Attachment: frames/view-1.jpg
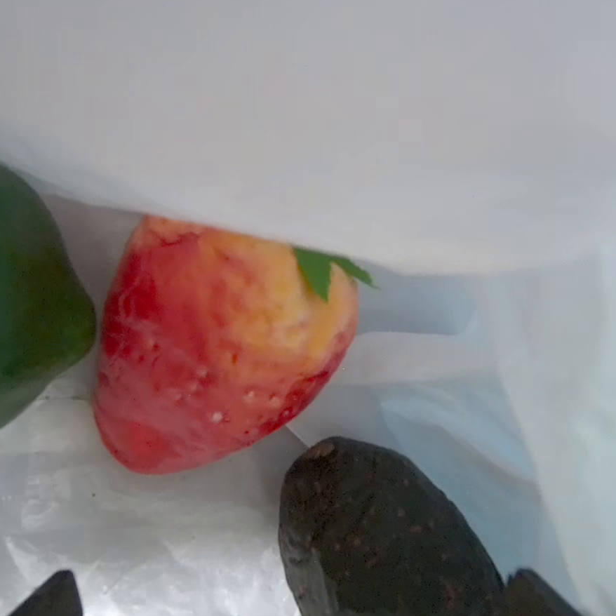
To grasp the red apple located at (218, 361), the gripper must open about 52mm.
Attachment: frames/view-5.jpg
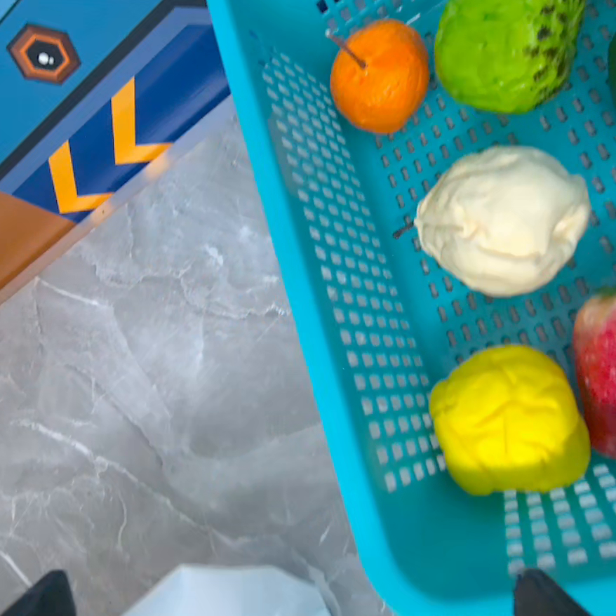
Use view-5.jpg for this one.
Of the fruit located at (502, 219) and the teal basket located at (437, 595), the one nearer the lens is the teal basket.
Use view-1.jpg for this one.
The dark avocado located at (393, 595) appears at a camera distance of 108mm.
